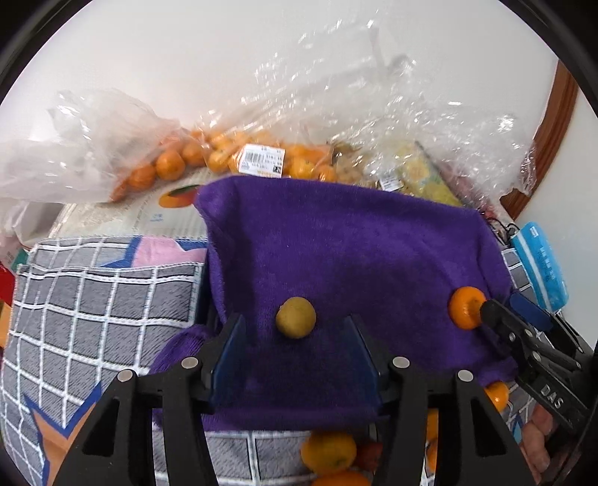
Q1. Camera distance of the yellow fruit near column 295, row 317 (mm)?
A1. around 146 millimetres

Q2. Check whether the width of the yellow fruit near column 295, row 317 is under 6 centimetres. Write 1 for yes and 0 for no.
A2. 1

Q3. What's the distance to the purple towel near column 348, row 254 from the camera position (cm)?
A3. around 21.1 centimetres

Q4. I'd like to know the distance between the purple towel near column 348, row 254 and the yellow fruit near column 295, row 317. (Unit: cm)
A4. around 9.1 centimetres

